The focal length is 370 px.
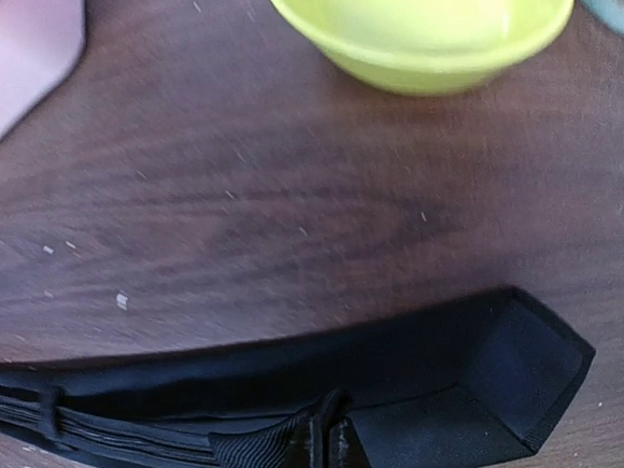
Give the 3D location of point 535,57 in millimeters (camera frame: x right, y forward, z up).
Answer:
(102, 133, 82)

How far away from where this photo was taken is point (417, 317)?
0.433ft

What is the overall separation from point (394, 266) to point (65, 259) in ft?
0.565

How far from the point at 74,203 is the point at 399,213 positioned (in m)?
0.169

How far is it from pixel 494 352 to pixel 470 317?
17mm

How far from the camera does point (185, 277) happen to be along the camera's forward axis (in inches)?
6.07

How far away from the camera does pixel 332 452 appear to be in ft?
0.249

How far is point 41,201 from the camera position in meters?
0.180

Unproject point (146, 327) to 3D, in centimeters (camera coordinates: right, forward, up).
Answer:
(-7.8, 15.6, -4.4)

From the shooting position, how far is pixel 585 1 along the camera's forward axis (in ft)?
0.408

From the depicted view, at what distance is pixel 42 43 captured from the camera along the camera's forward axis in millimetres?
151

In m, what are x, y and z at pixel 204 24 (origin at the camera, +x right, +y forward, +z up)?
(-0.058, 0.168, 0.112)

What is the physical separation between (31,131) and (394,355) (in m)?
0.256

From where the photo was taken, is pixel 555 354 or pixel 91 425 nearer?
pixel 555 354

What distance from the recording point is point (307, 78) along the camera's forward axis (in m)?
0.152

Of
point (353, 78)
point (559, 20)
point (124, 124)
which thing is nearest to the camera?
point (559, 20)

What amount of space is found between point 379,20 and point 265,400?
17.1 cm

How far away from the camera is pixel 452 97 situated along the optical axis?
13.9 centimetres

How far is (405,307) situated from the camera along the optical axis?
135mm

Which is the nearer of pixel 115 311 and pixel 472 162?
pixel 472 162

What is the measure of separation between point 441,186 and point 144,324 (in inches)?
5.69

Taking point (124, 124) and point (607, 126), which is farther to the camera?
point (124, 124)

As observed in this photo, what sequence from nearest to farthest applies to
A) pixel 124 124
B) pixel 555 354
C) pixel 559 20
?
pixel 559 20 → pixel 555 354 → pixel 124 124
